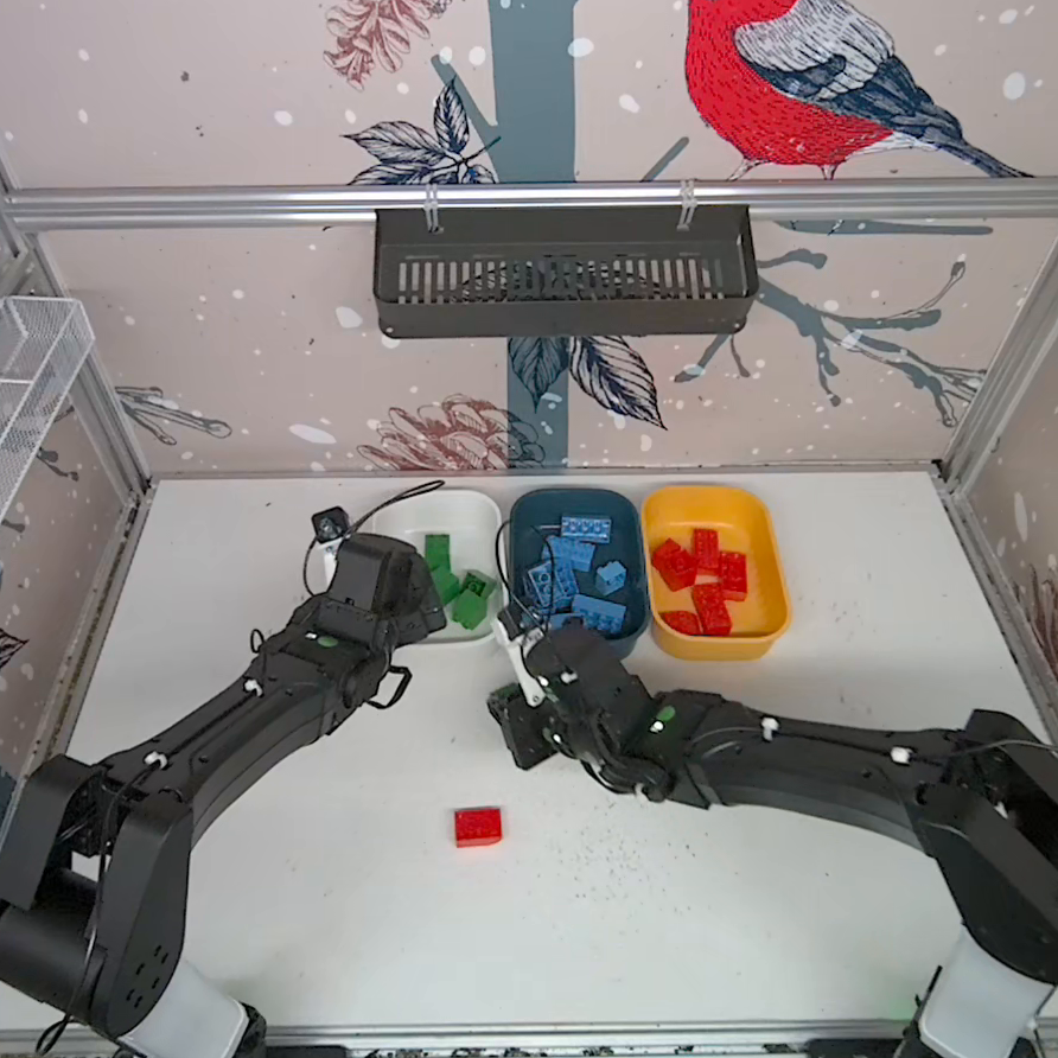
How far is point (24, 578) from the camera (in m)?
1.018
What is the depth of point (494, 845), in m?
0.885
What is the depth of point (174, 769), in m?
0.498
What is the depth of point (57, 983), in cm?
44.5
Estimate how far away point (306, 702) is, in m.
0.603
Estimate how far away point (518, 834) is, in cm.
89.5
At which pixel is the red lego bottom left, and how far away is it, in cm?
(476, 827), 89.3 cm
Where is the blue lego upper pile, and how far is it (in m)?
(599, 530), 1.150 m
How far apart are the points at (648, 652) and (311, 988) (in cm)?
51.1
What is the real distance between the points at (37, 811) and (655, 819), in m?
0.626
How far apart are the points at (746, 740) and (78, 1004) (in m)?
0.427
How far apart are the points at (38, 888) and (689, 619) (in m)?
0.776
